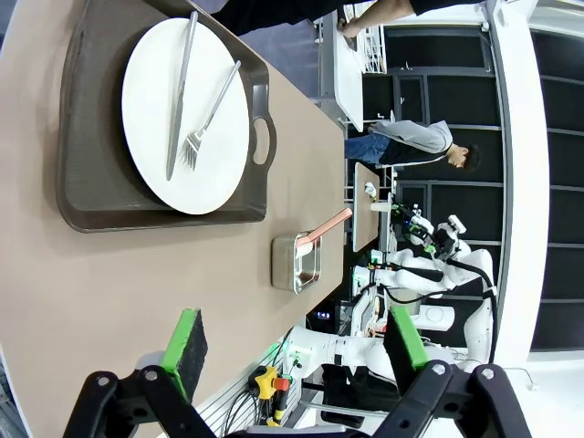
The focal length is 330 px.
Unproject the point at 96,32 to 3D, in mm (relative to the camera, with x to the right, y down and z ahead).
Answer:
(-197, -195, 254)

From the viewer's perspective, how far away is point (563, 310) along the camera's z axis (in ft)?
12.260

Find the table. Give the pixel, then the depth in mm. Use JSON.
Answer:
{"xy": [138, 275], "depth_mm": 344}

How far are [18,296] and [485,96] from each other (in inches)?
203.10

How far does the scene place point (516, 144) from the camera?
3.660 metres

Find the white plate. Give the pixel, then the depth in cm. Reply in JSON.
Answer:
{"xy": [205, 174], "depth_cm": 43.4}

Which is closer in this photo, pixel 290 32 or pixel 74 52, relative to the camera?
pixel 74 52

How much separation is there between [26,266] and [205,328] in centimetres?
29.2

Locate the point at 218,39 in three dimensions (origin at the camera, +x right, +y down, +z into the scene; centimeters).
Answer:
(-10.3, -26.5, 41.6)

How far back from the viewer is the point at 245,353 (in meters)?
0.575

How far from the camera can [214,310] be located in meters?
0.487

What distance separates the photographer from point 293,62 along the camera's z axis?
8.992ft

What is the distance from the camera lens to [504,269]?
404.3cm

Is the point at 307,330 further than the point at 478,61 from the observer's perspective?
No

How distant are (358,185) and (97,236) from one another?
194.8cm

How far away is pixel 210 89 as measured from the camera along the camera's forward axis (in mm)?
424

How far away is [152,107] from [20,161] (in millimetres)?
164

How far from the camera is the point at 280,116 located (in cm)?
68.4

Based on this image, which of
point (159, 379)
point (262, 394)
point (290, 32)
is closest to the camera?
point (159, 379)
